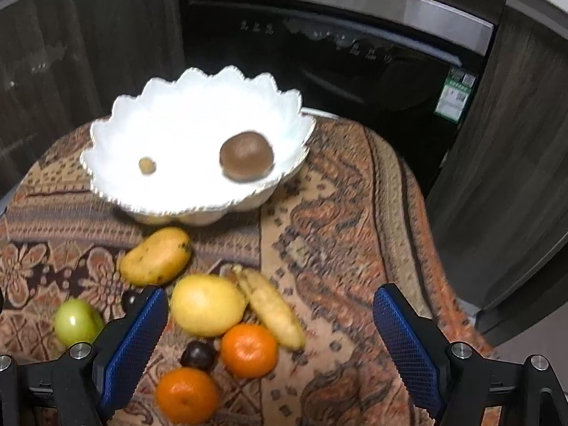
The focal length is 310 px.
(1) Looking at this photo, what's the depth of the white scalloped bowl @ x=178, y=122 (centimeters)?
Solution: roughly 43.3 centimeters
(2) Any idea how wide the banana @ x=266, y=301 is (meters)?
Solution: roughly 0.026 meters
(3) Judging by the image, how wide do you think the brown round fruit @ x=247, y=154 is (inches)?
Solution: roughly 2.4 inches
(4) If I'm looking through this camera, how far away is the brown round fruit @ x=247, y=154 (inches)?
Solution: roughly 13.3 inches
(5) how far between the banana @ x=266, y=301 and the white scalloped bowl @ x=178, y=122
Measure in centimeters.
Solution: roughly 30.3 centimeters
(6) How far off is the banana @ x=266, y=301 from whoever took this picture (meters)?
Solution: roughly 0.252 meters
